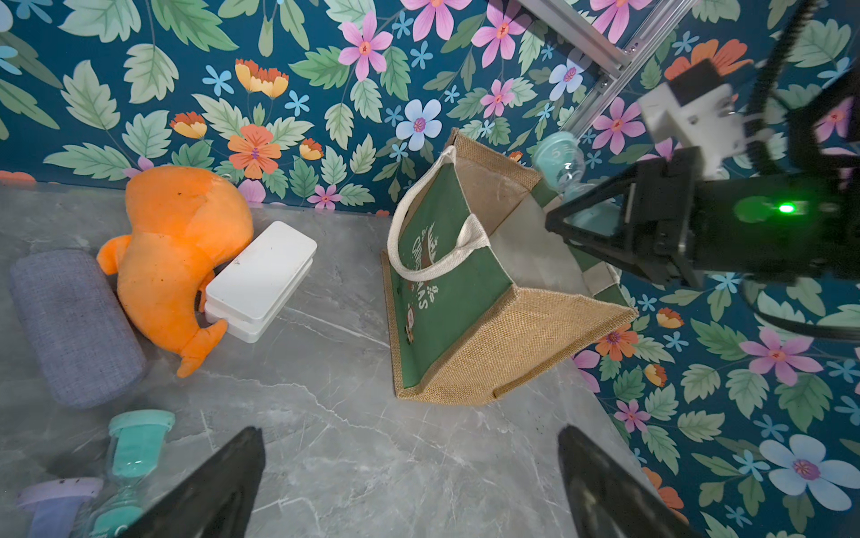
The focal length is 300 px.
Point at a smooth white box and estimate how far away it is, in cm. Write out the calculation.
Location: (260, 279)
Edge pixels: (226, 320), (296, 230)
Span in the image = sqrt((296 - 226)^2 + (320 - 230)^2) = 114 px
Physical span: about 13.6 cm
Depth = focal length * physical span / span in the image = 300 * 13.6 / 114 = 35.8 cm
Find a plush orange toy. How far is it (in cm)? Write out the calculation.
Location: (177, 260)
Edge pixels: (144, 334), (212, 172)
Span in the image = sqrt((212 - 144)^2 + (334 - 172)^2) = 176 px
Physical span: about 17.6 cm
Depth = focal length * physical span / span in the image = 300 * 17.6 / 176 = 30.0 cm
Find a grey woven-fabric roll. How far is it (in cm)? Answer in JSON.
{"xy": [75, 326], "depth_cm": 26.1}
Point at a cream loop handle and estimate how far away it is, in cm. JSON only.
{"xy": [442, 260], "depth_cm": 30.6}
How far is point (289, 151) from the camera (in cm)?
46.0
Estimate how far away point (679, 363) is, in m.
0.549
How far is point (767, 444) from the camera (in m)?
0.463
